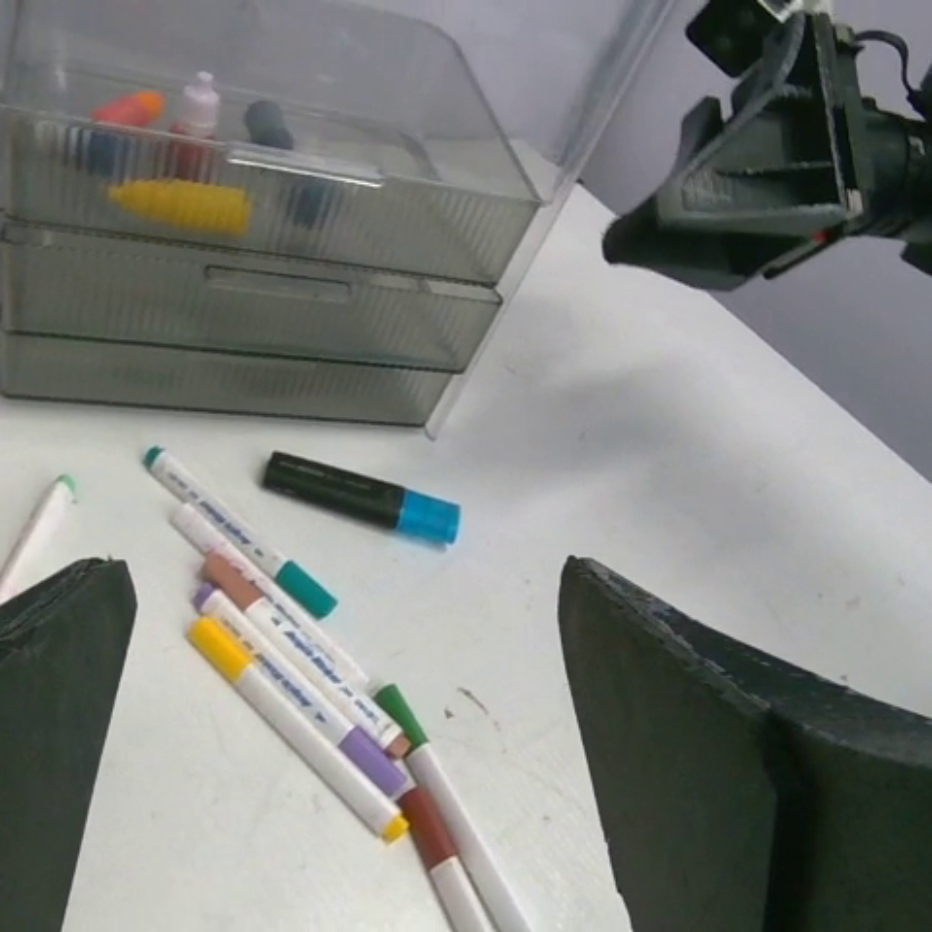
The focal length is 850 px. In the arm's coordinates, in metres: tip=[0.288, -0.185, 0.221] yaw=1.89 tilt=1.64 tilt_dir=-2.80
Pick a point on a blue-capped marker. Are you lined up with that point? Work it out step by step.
Blue-capped marker: pixel (381, 503)
Spot straight below the gripper: (152, 922)
Gap right in the picture: about 0.084 m
Gap up in the picture: about 0.205 m
Picture right, in the arm's axes = (cos(yaw), sin(yaw)) = (cos(1.89), sin(1.89)) = (-0.314, 0.949)
Picture up, in the arm's axes = (-sin(yaw), cos(yaw)) = (-0.949, -0.314)
Move = gap right * picture right + gap up * picture up = 0.084 * (-0.314, 0.949) + 0.205 * (-0.949, -0.314) = (-0.221, 0.015) m
Target = tip + move = (0.288, -0.185) + (-0.221, 0.015) = (0.067, -0.170) m
Length of the move = sqrt((-0.221)^2 + 0.015^2) = 0.222 m
Lined up (within 0.02 m)? 0.222 >= 0.02, so no
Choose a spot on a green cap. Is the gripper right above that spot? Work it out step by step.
Green cap: pixel (387, 698)
Spot straight below the gripper: (152, 922)
Gap right in the picture: about 0.087 m
Gap up in the picture: about 0.099 m
Picture right, in the arm's axes = (cos(yaw), sin(yaw)) = (cos(1.89), sin(1.89)) = (-0.314, 0.949)
Picture up, in the arm's axes = (-sin(yaw), cos(yaw)) = (-0.949, -0.314)
Move = gap right * picture right + gap up * picture up = 0.087 * (-0.314, 0.949) + 0.099 * (-0.949, -0.314) = (-0.121, 0.051) m
Target = tip + move = (0.288, -0.185) + (-0.121, 0.051) = (0.167, -0.134) m
Length of the move = sqrt((-0.121)^2 + 0.051^2) = 0.131 m
Lined up (within 0.02 m)? 0.131 >= 0.02, so no
